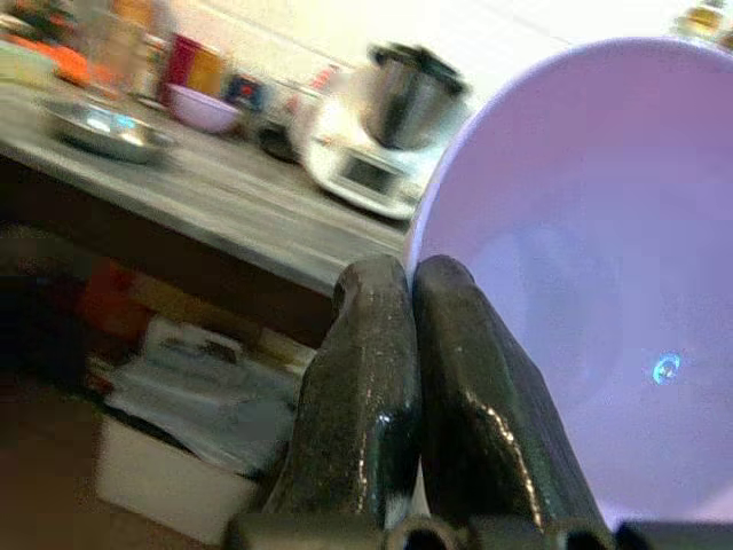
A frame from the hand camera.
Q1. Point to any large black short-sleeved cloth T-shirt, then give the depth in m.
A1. The camera can't see the large black short-sleeved cloth T-shirt from here.

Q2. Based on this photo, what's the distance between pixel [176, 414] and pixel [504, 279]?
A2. About 0.858 m.

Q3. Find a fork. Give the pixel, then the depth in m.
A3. No fork in view, so I can't say.

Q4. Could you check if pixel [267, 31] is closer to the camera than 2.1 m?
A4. Yes.

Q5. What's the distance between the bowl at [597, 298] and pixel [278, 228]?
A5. Around 0.452 m, point to point.

